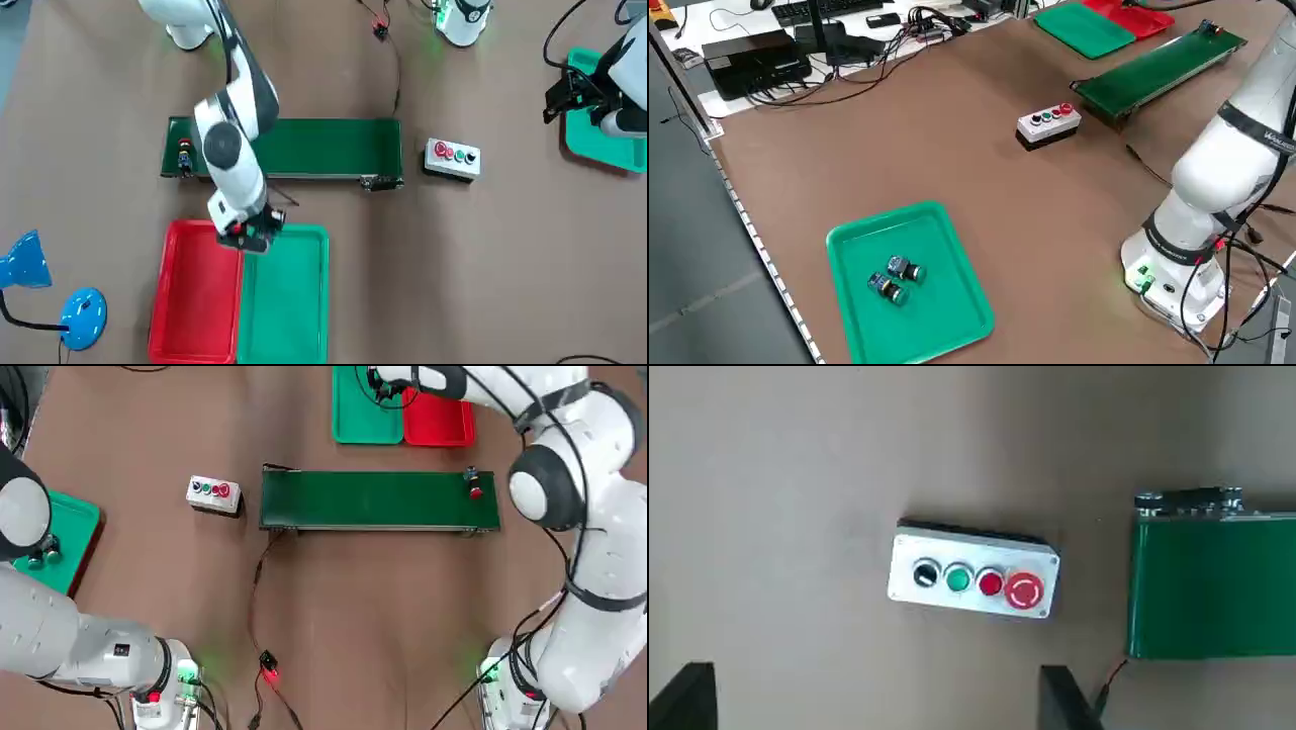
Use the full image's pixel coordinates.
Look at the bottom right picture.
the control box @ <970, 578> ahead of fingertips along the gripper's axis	393 millimetres
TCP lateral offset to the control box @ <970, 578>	right: 63 millimetres
